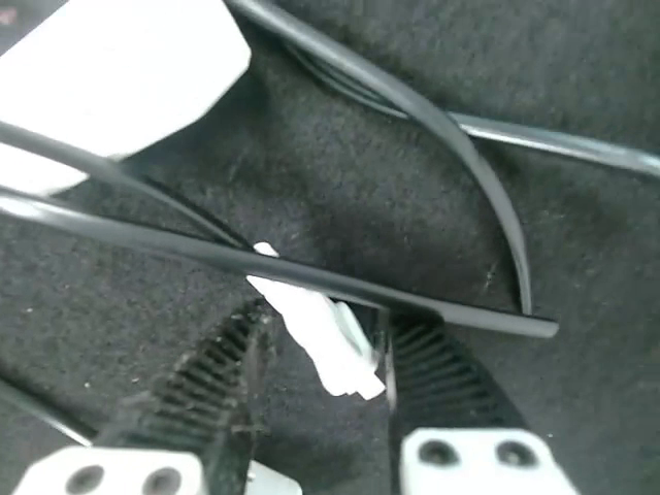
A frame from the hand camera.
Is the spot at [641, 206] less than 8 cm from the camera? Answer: no
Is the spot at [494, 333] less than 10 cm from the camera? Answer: no
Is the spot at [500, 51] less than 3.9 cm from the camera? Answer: no
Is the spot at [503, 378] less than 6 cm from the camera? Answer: no
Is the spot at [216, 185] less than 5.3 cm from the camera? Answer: no
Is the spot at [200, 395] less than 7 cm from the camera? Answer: no
